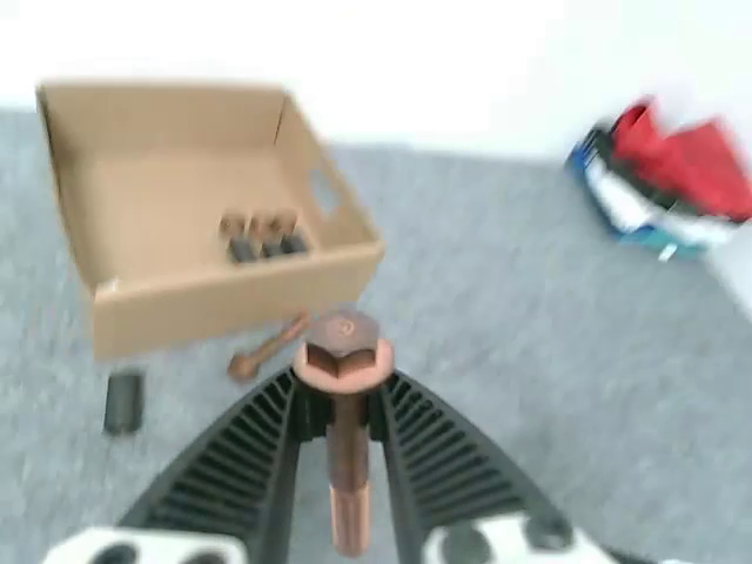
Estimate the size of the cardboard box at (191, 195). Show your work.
True size ≈ 20.0 cm
Edges: (63, 223), (334, 166)
Size in the image = √((334 - 63)² + (223 - 166)²) = 277 px
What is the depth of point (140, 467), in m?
0.298
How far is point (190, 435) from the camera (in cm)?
31.9
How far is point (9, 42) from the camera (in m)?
0.394
